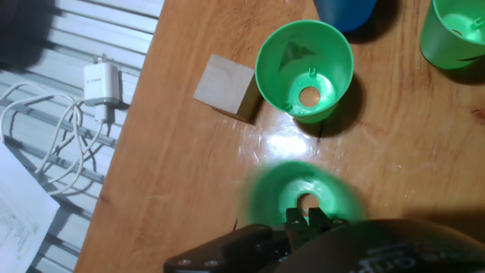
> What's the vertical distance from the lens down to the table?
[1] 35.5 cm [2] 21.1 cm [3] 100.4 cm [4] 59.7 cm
1
